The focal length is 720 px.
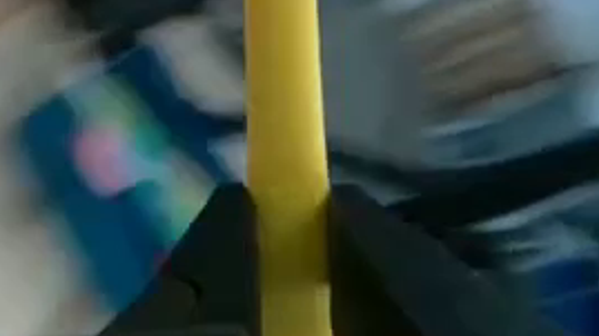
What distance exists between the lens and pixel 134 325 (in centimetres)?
6.4

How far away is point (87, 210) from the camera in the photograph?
0.542 meters

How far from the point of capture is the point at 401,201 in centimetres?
71.1

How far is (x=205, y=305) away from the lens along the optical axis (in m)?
0.069

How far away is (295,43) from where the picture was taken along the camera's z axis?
0.326ft

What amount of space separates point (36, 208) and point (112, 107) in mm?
95

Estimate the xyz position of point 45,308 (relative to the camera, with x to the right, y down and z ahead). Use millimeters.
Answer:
(-183, 100, 517)

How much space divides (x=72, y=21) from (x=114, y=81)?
0.091m

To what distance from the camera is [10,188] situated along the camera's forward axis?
523mm

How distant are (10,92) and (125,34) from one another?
151mm

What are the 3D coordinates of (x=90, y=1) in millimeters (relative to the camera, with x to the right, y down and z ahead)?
(-200, -159, 663)

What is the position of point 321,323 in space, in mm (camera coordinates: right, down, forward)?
(3, 21, 102)

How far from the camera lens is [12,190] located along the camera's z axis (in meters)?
0.522

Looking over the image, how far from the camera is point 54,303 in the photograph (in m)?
0.527

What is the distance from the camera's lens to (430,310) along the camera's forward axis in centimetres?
7.0
